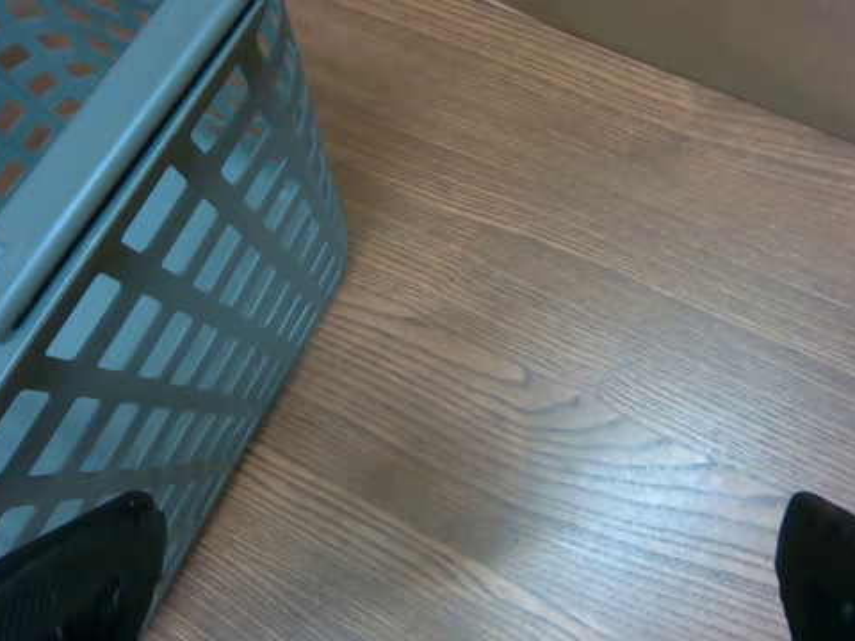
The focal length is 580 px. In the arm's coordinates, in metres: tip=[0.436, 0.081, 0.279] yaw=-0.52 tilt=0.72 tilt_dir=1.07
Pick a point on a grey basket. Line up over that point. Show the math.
Grey basket: at (111, 328)
Spot straight below the gripper: (471, 492)
Gap right in the image ≈ -0.103 m
Gap up in the image ≈ 0.049 m
Image right, in the arm's axes = (cos(yaw), sin(yaw)) = (cos(-0.52), sin(-0.52)) = (0.868, -0.497)
Image up, in the arm's axes = (-sin(yaw), cos(yaw)) = (0.497, 0.868)
Move = gap right × image right + gap up × image up = -0.103 × (0.868, -0.497) + 0.049 × (0.497, 0.868) = (-0.065, 0.094) m
New position = tip + move = (0.436, 0.081) + (-0.065, 0.094) = (0.371, 0.175) m
Distance to move = √((-0.065)² + 0.094²) = 0.114 m
Lined up already (within 0.02 m)? 0.114 ≥ 0.02, so no
